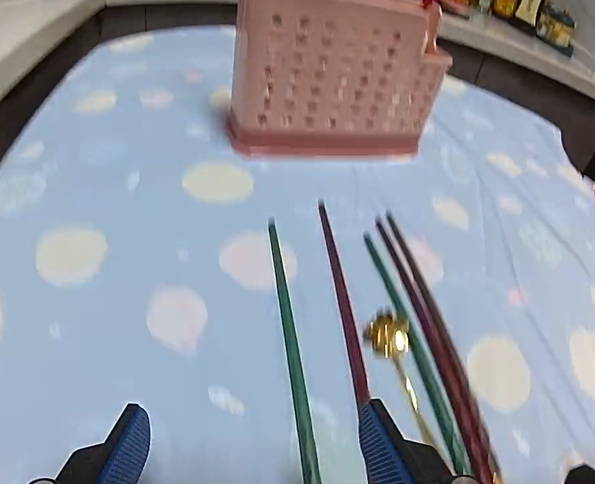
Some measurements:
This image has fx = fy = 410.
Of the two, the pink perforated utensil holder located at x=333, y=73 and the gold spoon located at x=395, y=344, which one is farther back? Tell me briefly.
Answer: It's the pink perforated utensil holder.
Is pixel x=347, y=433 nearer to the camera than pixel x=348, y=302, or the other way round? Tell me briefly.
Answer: Pixel x=347, y=433, it seems.
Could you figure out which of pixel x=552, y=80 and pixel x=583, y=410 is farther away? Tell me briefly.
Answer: Pixel x=552, y=80.
